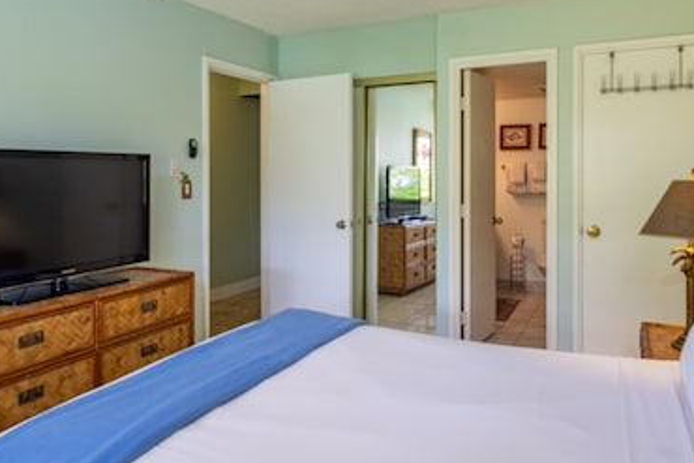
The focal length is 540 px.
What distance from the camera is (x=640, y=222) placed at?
3237 millimetres

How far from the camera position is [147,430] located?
1479mm

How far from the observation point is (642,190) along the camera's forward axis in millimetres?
3211

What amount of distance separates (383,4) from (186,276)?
2148mm

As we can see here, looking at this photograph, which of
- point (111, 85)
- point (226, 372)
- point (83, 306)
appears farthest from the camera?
point (111, 85)

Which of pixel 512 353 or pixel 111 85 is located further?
pixel 111 85

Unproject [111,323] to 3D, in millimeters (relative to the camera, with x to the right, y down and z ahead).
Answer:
(-1088, 413, 2611)

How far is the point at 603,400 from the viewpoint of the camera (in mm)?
1658

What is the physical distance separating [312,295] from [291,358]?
2.16m

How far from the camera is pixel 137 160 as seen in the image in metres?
2.93

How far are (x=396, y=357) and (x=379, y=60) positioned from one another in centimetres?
263

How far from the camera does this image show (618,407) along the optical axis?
161cm

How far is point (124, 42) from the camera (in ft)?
10.2

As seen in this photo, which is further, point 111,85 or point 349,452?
point 111,85

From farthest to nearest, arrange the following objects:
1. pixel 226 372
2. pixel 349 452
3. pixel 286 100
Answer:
pixel 286 100 > pixel 226 372 > pixel 349 452

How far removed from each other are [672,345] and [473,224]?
1.72m

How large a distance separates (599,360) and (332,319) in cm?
111

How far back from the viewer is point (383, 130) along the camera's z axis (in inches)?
250

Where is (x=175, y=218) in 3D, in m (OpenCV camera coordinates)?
(-1.10, -0.10, 3.54)

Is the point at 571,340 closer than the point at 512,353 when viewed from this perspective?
No

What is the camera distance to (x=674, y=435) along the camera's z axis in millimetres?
1441

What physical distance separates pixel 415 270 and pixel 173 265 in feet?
10.0

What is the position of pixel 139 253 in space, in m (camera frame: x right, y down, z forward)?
(-1.11, 0.11, 2.98)
